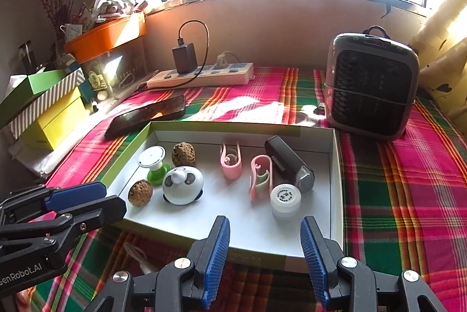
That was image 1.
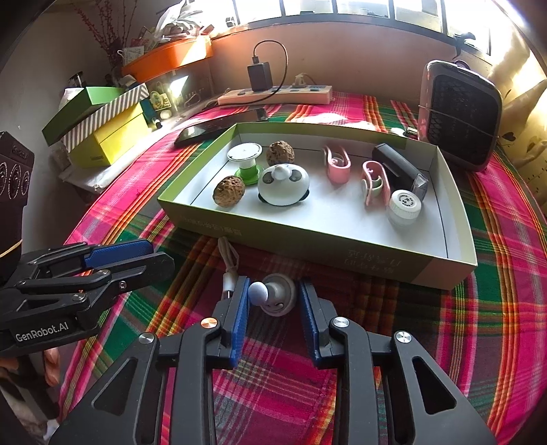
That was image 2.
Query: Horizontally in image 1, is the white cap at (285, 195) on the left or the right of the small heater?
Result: Left.
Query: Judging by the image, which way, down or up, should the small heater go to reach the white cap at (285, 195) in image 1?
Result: Down.
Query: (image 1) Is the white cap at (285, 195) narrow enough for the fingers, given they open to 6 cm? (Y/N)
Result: Y.
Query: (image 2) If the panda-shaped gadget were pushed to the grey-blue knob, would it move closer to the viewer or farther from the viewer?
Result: Closer.
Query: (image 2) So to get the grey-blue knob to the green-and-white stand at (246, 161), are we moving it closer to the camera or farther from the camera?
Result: Farther.
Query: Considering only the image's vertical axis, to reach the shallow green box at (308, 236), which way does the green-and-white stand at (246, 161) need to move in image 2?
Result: Down.
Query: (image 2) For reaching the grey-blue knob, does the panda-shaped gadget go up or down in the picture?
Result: Down.
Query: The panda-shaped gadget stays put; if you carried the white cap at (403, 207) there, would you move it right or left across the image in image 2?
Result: Left.
